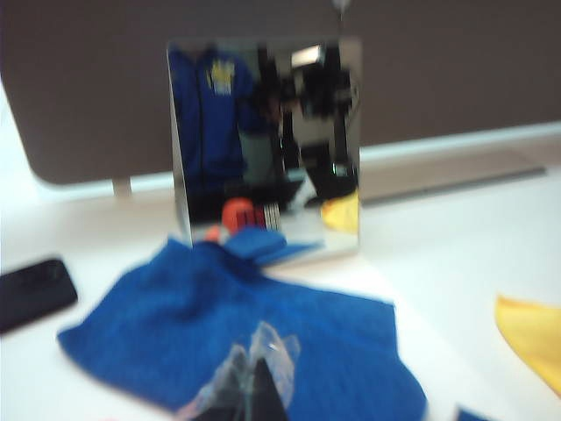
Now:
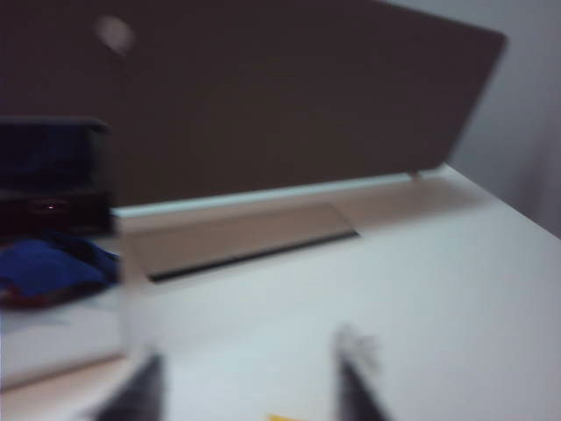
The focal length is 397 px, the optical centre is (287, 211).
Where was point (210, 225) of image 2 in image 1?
[397, 167]
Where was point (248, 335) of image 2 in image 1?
[458, 244]
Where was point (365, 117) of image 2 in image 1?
[542, 54]
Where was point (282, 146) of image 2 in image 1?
[459, 90]
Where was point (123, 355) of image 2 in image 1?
[356, 252]
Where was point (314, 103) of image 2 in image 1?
[491, 42]
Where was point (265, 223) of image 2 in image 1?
[446, 164]
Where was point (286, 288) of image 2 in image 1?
[483, 212]
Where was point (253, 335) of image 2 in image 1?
[463, 244]
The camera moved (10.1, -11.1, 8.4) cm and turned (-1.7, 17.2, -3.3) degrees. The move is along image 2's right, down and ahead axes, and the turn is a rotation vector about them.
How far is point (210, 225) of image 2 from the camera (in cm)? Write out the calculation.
In image 1: (397, 167)
Lens distortion: small
Corrected for the turn = (397, 167) rotated by (1.7, -17.2, 3.3) degrees = (278, 160)
Disparity in x = 278 - 210 = 68 px
Pixels from centre = 278 - 287 = -9 px
Depth = (focal length × move right - pixels from centre × move ahead) / disparity = (397 × 10.1 - (-9) × 8.4) / 68 = (4009.7 - (-75.6)) / 68 = 4085.3 / 68 = 60.1 cm
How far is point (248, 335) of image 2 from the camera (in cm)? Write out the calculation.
In image 1: (458, 244)
Lens distortion: small
Corrected for the turn = (458, 244) rotated by (1.7, -17.2, 3.3) degrees = (328, 236)
Disparity in y = 236 - 335 = -99 px
Pixels from centre = 236 - 211 = 25 px
Depth = (focal length × move down - pixels from centre × move ahead) / disparity = (397 × (-11.1) - 25 × 8.4) / (-99) = (-4406.7 - 210) / (-99) = -4616.7 / (-99) = 46.6 cm
